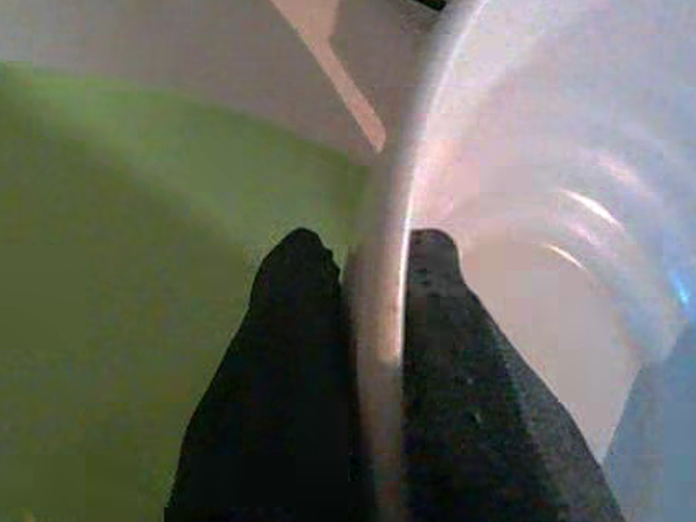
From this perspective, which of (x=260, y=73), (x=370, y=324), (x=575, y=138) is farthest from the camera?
(x=260, y=73)

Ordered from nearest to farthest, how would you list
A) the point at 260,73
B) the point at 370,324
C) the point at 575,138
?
the point at 370,324
the point at 575,138
the point at 260,73

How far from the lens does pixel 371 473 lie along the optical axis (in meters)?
0.07

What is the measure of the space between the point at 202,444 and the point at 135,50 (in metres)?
0.14

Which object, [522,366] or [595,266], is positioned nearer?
[522,366]

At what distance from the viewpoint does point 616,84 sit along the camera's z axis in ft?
0.46

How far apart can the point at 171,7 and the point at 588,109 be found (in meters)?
0.12

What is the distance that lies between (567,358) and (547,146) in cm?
4.8

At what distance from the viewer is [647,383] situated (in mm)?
169

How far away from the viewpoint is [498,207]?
147mm

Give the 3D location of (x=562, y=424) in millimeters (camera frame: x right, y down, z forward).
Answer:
(20, 16, 66)

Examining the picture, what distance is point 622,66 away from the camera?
0.452 feet

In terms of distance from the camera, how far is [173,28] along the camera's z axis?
7.40 inches

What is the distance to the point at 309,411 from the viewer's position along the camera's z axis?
6.1 cm

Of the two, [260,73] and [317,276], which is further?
[260,73]

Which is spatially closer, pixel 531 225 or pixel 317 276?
pixel 317 276

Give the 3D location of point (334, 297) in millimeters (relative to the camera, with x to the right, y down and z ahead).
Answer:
(-2, 4, 76)

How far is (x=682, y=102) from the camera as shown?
0.484ft

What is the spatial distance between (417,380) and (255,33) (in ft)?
0.58

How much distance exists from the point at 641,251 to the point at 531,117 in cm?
5.1

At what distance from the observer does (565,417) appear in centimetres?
6.8

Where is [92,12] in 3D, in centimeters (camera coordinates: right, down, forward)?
(-6.9, -6.7, 17.0)

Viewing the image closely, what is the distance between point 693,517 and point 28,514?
140 mm
